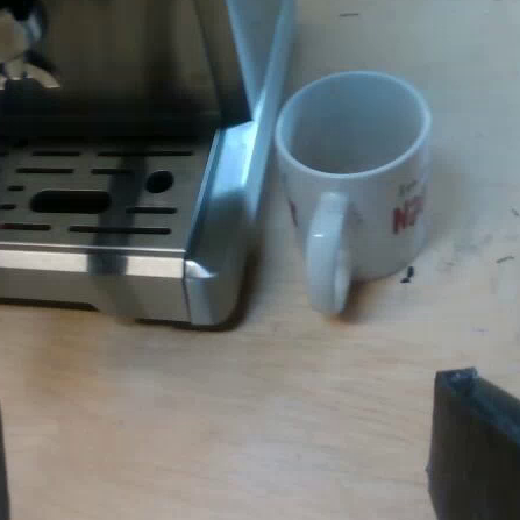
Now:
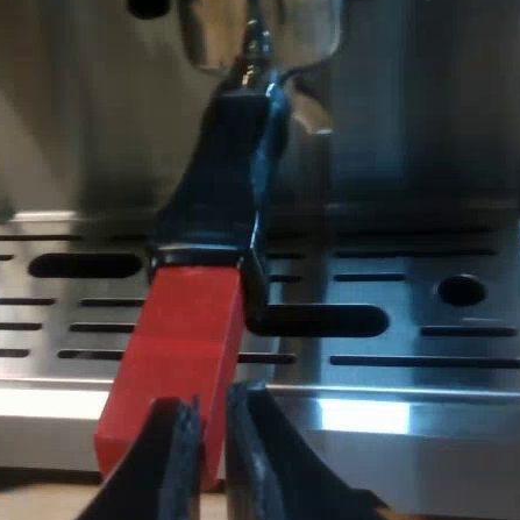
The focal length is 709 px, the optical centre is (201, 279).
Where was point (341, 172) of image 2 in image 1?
[101, 96]
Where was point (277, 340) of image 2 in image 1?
[41, 214]
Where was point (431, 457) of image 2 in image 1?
[105, 285]
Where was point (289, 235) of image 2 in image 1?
[75, 138]
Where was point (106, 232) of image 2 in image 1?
out of view
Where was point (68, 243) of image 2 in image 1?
out of view
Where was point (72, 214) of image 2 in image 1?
out of view
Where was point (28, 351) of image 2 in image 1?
out of view
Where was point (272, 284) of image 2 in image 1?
[54, 175]
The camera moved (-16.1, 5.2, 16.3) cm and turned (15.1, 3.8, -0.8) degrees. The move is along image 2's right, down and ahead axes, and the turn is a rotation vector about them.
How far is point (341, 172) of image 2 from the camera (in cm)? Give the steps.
Match in image 1: (101, 96)
Lens distortion: small
Without the rotation = (101, 96) rotated by (-15.1, -3.8, 0.8) degrees = (58, 284)
Shift in x = 58 − 341 = -283 px
Pixels from centre = 58 − 201 = -143 px
Depth = (focal length × move right − pixels from centre × move ahead) ÷ shift = (709 × (-16.1) − (-143) × 16.3) ÷ (-283) = (-11414.9 − (-2330.9)) ÷ (-283) = -9084 ÷ (-283) = 32.1 cm
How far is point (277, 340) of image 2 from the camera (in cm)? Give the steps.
Match in image 1: (41, 214)
Lens distortion: small
Without the rotation = (41, 214) rotated by (-15.1, -3.8, 0.8) degrees = (-12, 400)
Shift in x = -12 − 277 = -289 px
Pixels from centre = -12 − 201 = -213 px
Depth = (focal length × move right − pixels from centre × move ahead) ÷ shift = (709 × (-16.1) − (-213) × 16.3) ÷ (-289) = (-11414.9 − (-3471.9)) ÷ (-289) = -7943 ÷ (-289) = 27.5 cm
